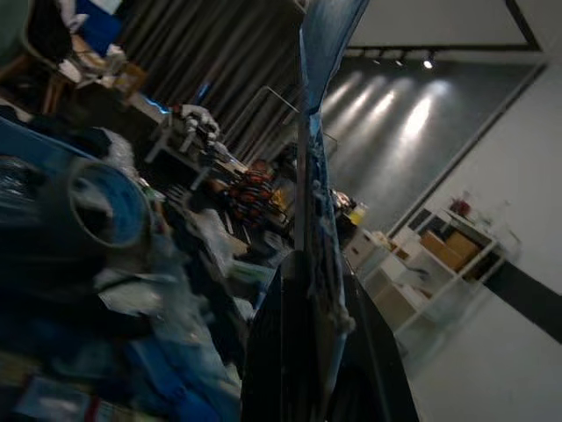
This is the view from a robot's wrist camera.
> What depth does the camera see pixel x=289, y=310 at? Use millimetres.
about 73 millimetres
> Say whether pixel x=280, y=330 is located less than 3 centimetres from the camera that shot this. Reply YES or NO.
NO
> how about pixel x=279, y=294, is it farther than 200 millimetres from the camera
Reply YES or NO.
NO
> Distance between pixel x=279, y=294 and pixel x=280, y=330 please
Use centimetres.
about 1 centimetre
